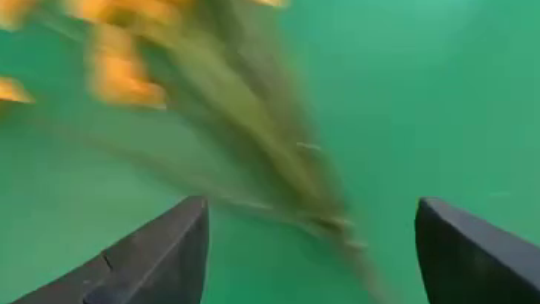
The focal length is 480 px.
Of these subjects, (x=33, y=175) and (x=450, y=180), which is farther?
(x=450, y=180)

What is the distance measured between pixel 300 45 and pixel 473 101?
0.097 metres

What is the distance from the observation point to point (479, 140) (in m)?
0.253

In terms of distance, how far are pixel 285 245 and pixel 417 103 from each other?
0.333 feet

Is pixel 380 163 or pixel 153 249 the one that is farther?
pixel 380 163

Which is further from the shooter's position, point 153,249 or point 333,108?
point 333,108

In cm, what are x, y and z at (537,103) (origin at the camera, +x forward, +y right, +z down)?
(26.2, 14.4, -2.7)

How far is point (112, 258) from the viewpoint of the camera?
2.90 inches

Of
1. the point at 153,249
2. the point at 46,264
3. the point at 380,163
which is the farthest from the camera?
the point at 380,163

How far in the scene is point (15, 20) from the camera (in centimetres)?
22.7

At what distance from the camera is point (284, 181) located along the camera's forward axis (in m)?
0.224

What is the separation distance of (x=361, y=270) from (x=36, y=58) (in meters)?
0.185

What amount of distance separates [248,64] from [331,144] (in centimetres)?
5.8

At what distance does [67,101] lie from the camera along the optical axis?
0.223m

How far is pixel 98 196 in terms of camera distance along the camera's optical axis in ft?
0.710

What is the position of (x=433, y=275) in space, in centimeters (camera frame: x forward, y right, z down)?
(9.4, 3.1, 2.4)

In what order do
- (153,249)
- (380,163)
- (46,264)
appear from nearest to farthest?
(153,249) < (46,264) < (380,163)

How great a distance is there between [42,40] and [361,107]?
16.1 cm

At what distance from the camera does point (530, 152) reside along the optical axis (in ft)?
0.838

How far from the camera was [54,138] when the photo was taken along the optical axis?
8.60 inches

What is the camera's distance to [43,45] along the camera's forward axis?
0.227 metres

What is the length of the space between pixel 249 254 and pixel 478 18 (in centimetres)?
18.1

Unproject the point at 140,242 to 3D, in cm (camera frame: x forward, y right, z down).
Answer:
(8.0, -2.2, 1.5)
